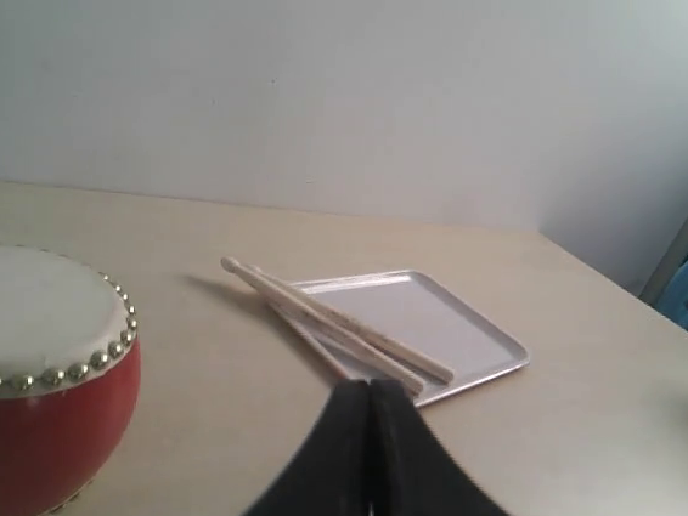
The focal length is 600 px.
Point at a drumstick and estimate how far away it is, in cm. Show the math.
Pixel: (271, 291)
Edge pixels: (222, 261), (422, 389)
Size in pixels = √((422 − 222)² + (389 − 261)²) = 237 px
Real size ≈ 22.6 cm
Depth = focal length × real size / size in pixels = 600 × 22.6 / 237 = 57.2 cm
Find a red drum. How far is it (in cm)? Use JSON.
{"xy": [57, 355], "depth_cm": 27.2}
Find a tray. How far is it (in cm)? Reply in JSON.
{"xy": [404, 304], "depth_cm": 68.1}
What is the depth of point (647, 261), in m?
1.49
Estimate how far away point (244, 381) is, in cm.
46.4
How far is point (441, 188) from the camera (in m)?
0.96
